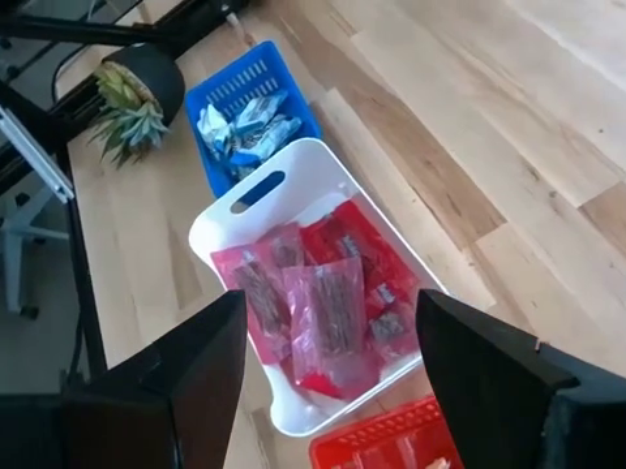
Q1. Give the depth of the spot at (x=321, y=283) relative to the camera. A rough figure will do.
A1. 33 centimetres

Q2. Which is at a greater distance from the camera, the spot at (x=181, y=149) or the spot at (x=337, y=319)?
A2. the spot at (x=181, y=149)

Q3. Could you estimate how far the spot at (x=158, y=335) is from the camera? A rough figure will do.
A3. 42 centimetres

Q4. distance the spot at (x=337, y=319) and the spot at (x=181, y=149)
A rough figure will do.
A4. 31 centimetres

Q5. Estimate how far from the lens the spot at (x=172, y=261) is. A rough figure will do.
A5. 46 centimetres

